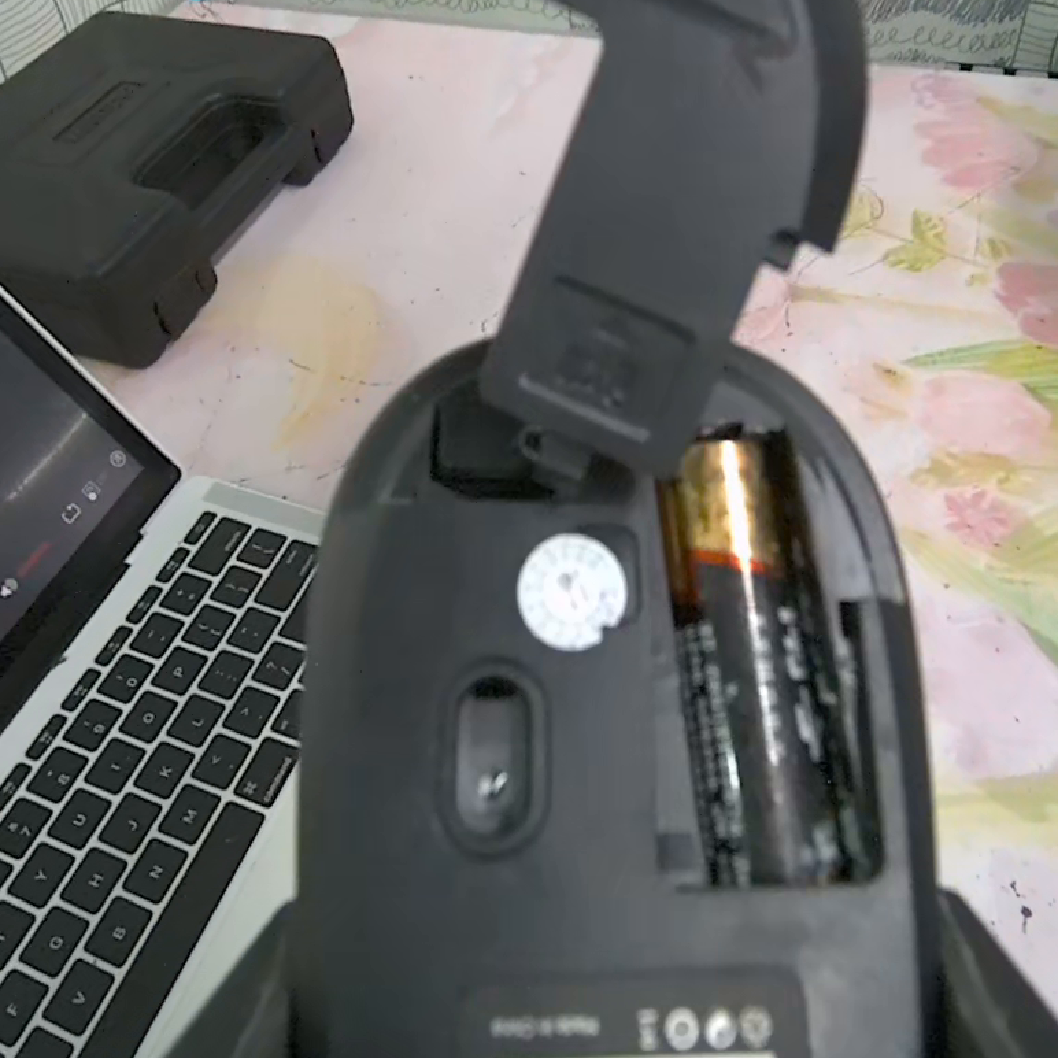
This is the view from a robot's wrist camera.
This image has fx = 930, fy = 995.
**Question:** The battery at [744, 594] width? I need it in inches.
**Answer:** 0.6

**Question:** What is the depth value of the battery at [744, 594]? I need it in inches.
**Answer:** 3.4

